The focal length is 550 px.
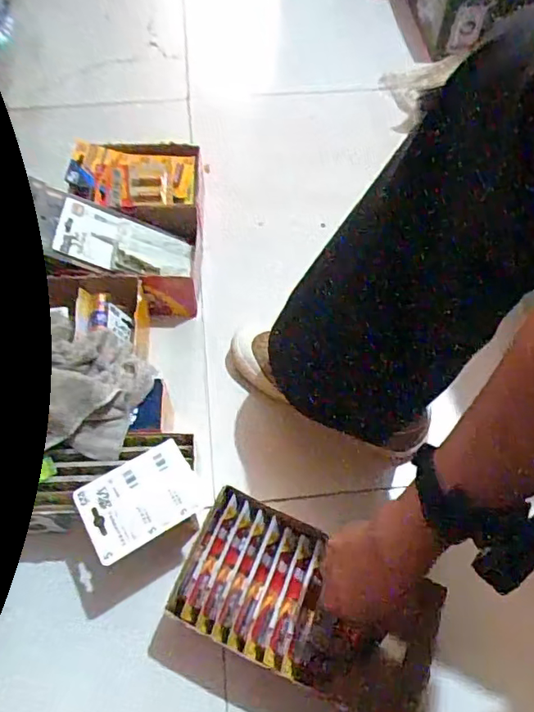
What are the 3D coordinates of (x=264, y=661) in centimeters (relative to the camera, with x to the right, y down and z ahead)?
(-0.3, 29.2, 52.9)

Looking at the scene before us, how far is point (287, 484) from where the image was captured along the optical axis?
68.4cm

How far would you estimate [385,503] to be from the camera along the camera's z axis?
2.178 ft

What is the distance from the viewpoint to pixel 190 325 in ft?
2.671

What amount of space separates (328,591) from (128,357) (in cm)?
34.8

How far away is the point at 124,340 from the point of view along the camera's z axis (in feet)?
2.352

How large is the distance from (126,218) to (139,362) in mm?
234

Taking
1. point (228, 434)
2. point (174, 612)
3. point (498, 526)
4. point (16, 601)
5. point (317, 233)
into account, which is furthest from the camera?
point (317, 233)

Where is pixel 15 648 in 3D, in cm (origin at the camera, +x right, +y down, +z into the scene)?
(-26.4, 30.8, 58.3)

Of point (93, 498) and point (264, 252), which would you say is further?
point (264, 252)

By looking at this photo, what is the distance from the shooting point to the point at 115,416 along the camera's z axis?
62.0 centimetres

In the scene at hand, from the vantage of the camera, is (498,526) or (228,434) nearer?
(498,526)

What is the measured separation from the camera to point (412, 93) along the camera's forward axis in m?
1.011

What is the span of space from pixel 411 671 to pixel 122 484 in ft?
1.105

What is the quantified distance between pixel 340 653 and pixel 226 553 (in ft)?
0.476

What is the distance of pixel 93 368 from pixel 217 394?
21.9cm

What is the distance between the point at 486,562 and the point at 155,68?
1116 mm

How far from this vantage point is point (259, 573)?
577 millimetres

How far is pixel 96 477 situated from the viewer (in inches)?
23.43

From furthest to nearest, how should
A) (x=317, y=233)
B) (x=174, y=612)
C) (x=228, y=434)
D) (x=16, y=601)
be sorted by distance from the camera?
(x=317, y=233)
(x=228, y=434)
(x=16, y=601)
(x=174, y=612)

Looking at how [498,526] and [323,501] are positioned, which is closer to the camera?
[498,526]

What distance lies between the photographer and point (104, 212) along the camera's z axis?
30.16 inches

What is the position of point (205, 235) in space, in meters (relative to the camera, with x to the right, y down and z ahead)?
(-0.094, -0.186, 0.850)
